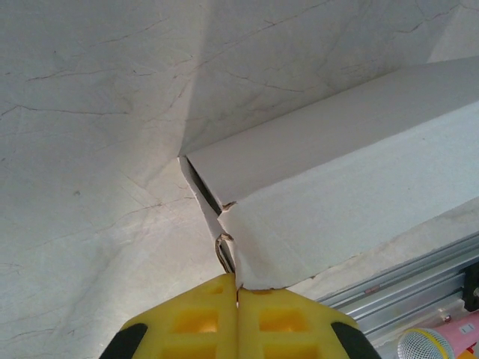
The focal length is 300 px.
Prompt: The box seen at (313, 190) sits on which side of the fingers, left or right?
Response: right

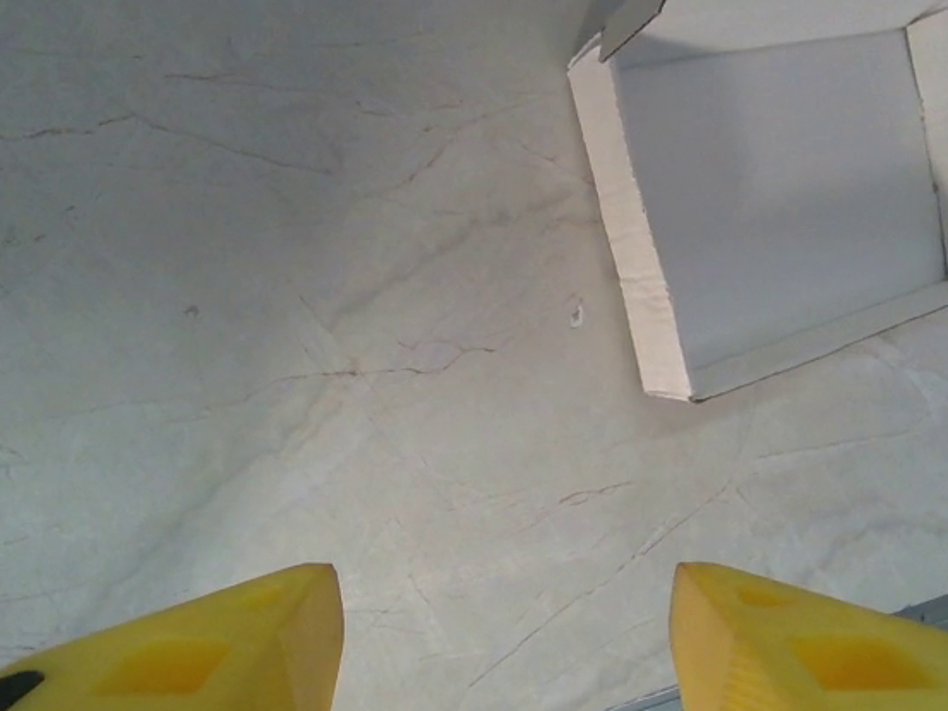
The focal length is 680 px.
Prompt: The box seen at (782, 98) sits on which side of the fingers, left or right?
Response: right

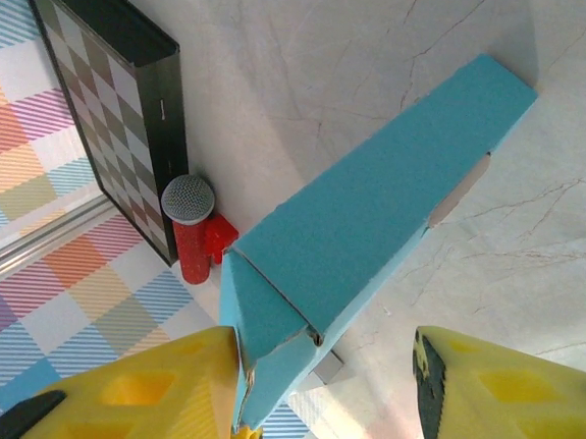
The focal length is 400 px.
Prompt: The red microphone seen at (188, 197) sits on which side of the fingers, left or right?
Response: left

